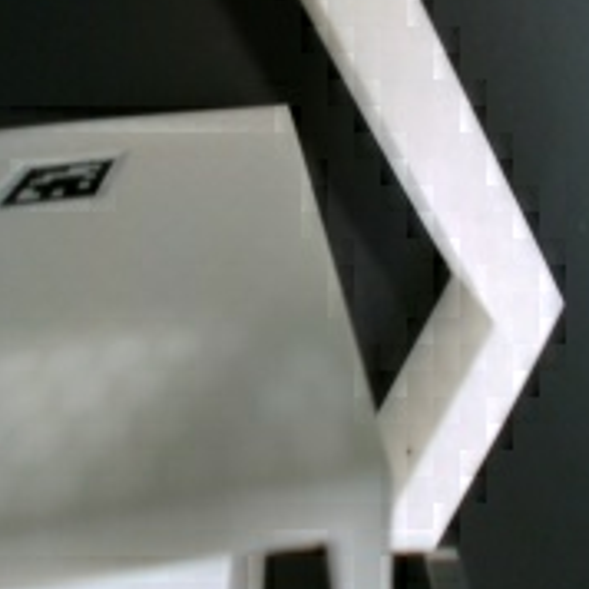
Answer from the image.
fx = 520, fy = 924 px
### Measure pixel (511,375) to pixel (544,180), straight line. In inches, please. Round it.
My estimate is 2 in.

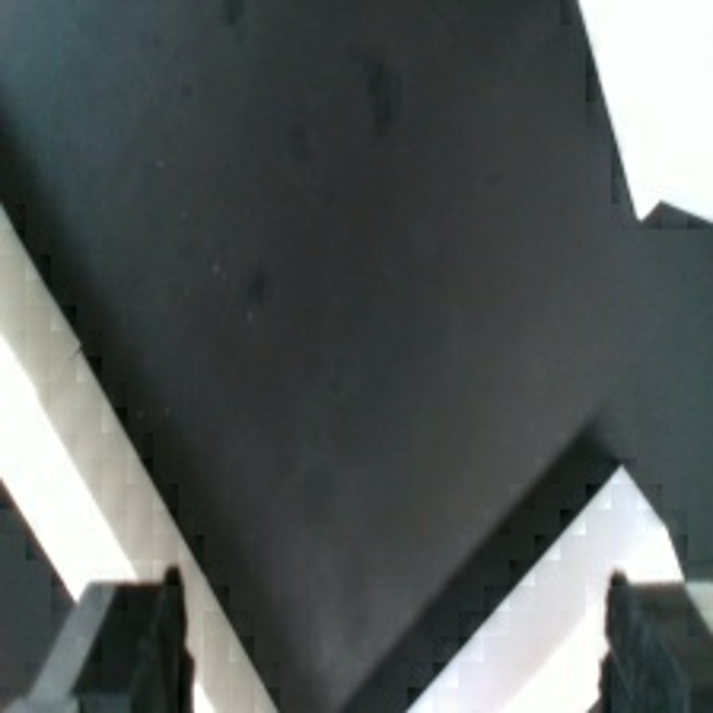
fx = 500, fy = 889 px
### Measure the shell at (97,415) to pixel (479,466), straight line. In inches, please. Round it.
My estimate is 6 in.

